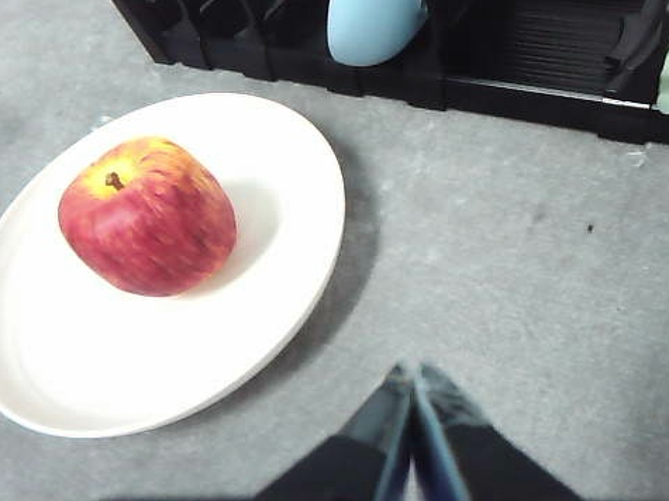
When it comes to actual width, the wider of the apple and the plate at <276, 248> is the plate.
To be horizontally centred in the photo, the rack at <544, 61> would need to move left.
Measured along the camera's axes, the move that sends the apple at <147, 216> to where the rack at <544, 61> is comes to 18.8 centimeters right, 9.2 centimeters up and 8.1 centimeters forward.
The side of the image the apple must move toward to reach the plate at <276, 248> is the right.
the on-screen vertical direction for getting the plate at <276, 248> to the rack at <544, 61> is up
